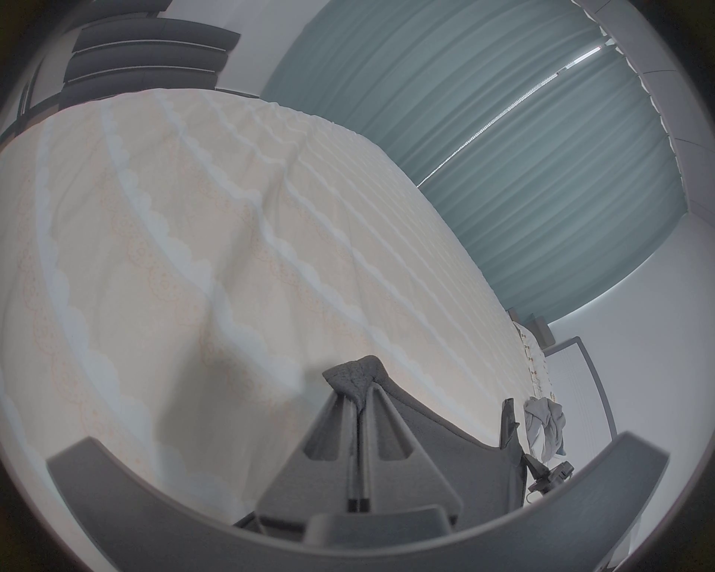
### Could you estimate how far the spot at [511, 159] is from the camera? No need to be exact. Don't use digits.
Nine hundred thirty-one millimetres.

### I'm checking: the spot at [320, 385] further than 74 millimetres from the camera? Yes or no?
Yes.

### Please identify which of the spot at [330, 329] and the spot at [400, 263] is nearest the camera.
The spot at [330, 329].

